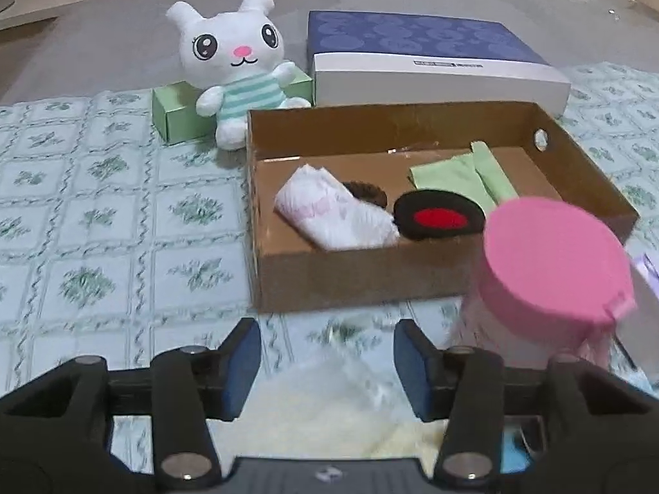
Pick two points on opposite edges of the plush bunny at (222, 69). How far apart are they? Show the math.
Actual size: about 11.1 cm
Edge pixels: (189, 82), (283, 48)
Apparent size = sqrt((283 - 189)^2 + (82 - 48)^2) = 100 px
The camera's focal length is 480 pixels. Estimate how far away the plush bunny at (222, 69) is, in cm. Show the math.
Depth = focal length * actual size / apparent size = 480 * 11.1 / 100 = 53.3 cm
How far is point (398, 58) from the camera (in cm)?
61.4
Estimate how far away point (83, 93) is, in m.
0.636
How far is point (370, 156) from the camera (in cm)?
52.9
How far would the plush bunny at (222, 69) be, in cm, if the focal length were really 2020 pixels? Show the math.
Depth = focal length * actual size / apparent size = 2020 * 11.1 / 100 = 224.2 cm
